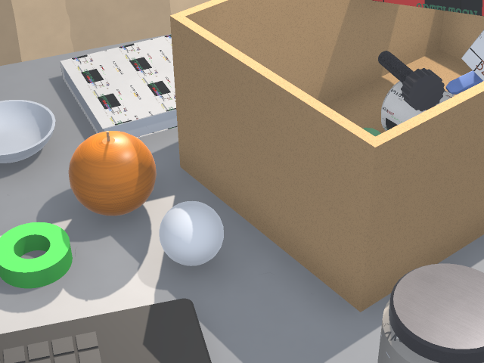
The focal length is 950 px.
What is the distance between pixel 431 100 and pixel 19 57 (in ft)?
2.107

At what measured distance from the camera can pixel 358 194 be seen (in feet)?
2.377

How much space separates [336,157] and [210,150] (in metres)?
0.189

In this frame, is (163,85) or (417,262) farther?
(163,85)

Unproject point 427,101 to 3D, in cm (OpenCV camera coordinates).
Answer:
(17.7, -7.6, 90.4)

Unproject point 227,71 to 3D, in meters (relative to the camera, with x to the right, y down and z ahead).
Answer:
(-0.013, -0.094, 0.807)

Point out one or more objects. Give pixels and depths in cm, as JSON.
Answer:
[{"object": "ball", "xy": [191, 233], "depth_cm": 80.0}]

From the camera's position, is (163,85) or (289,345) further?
(163,85)

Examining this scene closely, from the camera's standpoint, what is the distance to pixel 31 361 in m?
0.737

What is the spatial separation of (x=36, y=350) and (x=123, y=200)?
0.555ft

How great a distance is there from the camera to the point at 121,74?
104.8cm

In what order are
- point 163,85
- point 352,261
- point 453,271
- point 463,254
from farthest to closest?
1. point 163,85
2. point 463,254
3. point 352,261
4. point 453,271

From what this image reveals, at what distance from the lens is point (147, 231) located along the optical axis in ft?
2.871

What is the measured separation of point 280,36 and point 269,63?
2.9 centimetres

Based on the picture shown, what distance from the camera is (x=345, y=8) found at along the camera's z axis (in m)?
0.980

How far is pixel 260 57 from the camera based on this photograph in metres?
0.934

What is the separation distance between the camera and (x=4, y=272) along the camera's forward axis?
815 millimetres

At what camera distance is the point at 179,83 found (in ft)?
2.898
